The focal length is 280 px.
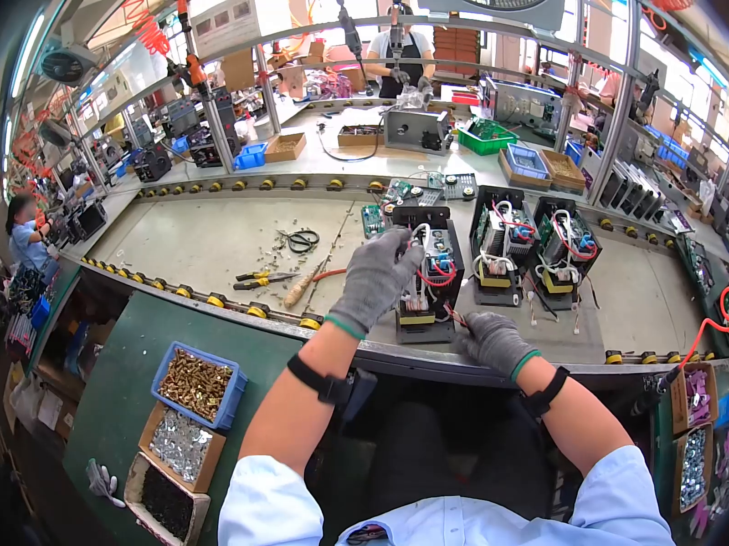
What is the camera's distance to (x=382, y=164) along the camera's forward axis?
1.041 metres

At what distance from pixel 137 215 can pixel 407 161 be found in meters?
1.403

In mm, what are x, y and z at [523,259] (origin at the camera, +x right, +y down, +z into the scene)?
(336, -29, 523)

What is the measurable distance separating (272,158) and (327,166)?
11.05 inches

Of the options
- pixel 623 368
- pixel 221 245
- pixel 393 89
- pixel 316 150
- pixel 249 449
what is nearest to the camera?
pixel 249 449

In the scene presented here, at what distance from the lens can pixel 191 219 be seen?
3.419 feet

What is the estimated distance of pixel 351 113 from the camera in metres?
1.507

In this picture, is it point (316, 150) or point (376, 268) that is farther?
point (316, 150)

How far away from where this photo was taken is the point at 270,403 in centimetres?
29.2

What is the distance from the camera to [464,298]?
57.4 centimetres

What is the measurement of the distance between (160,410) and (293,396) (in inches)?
15.32

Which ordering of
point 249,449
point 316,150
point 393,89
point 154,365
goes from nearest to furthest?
point 249,449
point 154,365
point 316,150
point 393,89

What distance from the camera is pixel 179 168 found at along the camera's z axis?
1.305 metres

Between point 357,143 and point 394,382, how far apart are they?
917mm

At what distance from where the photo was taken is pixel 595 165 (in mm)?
736

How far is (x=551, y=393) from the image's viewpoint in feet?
1.009

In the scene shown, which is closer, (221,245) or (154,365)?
(154,365)

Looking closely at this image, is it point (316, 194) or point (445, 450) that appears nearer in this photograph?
point (445, 450)

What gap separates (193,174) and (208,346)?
1.087m

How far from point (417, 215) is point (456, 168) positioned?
0.678 m

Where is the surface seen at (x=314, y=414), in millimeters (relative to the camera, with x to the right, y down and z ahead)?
(-59, 166, 295)

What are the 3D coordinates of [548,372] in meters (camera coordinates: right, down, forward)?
(0.268, 0.146, 0.326)

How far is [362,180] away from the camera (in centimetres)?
96.0
